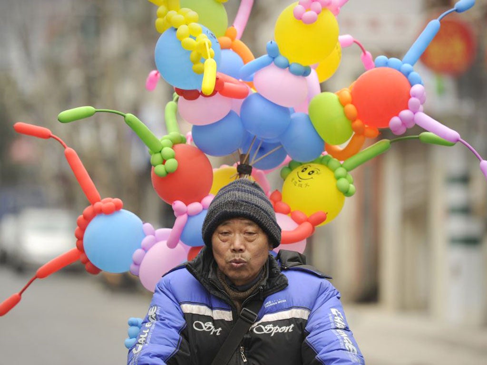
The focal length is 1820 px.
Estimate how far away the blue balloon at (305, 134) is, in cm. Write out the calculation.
Edges: (291, 114), (317, 158)
Real size ≈ 25.2 cm
Size in the image = √((317 − 291)² + (158 − 114)²) = 51 px
Distance from the camera = focal length × real size / size in the image = 1820 × 25.2 / 51 = 899.3 cm
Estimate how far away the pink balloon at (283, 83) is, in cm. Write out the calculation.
Edges: (255, 74), (306, 98)
Real size ≈ 27.2 cm
Size in the image = √((306 − 255)² + (98 − 74)²) = 56 px
Distance from the camera = focal length × real size / size in the image = 1820 × 27.2 / 56 = 884.0 cm
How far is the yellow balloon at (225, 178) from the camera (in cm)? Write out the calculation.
Edges: (209, 192), (237, 172)
Real size ≈ 17.9 cm
Size in the image = √((237 − 209)² + (192 − 172)²) = 34 px
Distance from the camera = focal length × real size / size in the image = 1820 × 17.9 / 34 = 958.2 cm
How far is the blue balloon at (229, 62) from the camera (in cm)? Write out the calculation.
Edges: (233, 51), (226, 75)
Real size ≈ 12.4 cm
Size in the image = √((233 − 226)² + (75 − 51)²) = 25 px
Distance from the camera = focal length × real size / size in the image = 1820 × 12.4 / 25 = 902.7 cm
